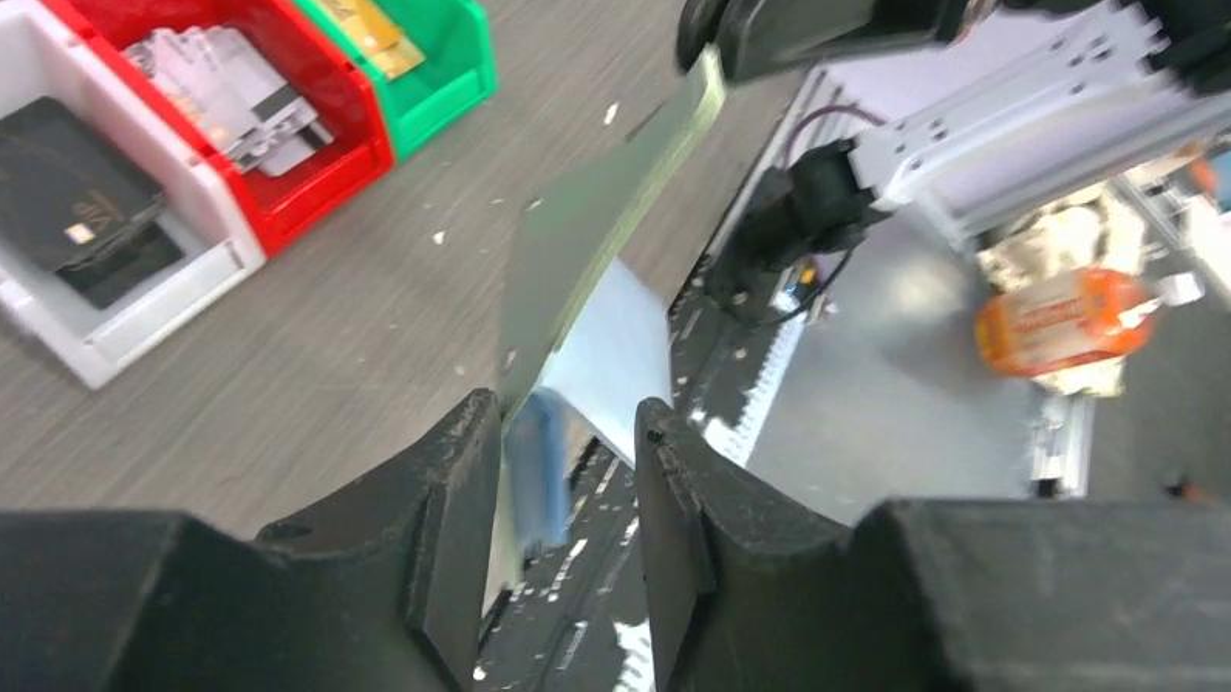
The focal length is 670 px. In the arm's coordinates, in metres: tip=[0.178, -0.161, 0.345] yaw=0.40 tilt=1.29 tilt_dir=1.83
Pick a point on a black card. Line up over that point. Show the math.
Black card: at (48, 181)
Spot straight below the gripper: (342, 526)
Error right in the image ~ -0.192 m
Error up in the image ~ 0.179 m
Image right, in the arm's axes = (cos(yaw), sin(yaw)) = (cos(0.40), sin(0.40)) = (0.921, 0.389)
Image up, in the arm's axes = (-sin(yaw), cos(yaw)) = (-0.389, 0.921)
Move = error right * image right + error up * image up = -0.192 * (0.921, 0.389) + 0.179 * (-0.389, 0.921) = (-0.246, 0.090) m
New position = tip + move = (0.178, -0.161) + (-0.246, 0.090) = (-0.068, -0.071) m
Length of the move = sqrt((-0.246)**2 + 0.090**2) = 0.262 m
Already lined up (within 0.02 m)? 0.262 >= 0.02, so no
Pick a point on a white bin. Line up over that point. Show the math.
White bin: at (3, 56)
Spot straight below the gripper: (342, 526)
Error right in the image ~ -0.220 m
Error up in the image ~ 0.234 m
Image right, in the arm's axes = (cos(yaw), sin(yaw)) = (cos(0.40), sin(0.40)) = (0.921, 0.389)
Image up, in the arm's axes = (-sin(yaw), cos(yaw)) = (-0.389, 0.921)
Move = error right * image right + error up * image up = -0.220 * (0.921, 0.389) + 0.234 * (-0.389, 0.921) = (-0.294, 0.130) m
New position = tip + move = (0.178, -0.161) + (-0.294, 0.130) = (-0.116, -0.031) m
Length of the move = sqrt((-0.294)**2 + 0.130**2) = 0.321 m
Already lined up (within 0.02 m)? 0.321 >= 0.02, so no
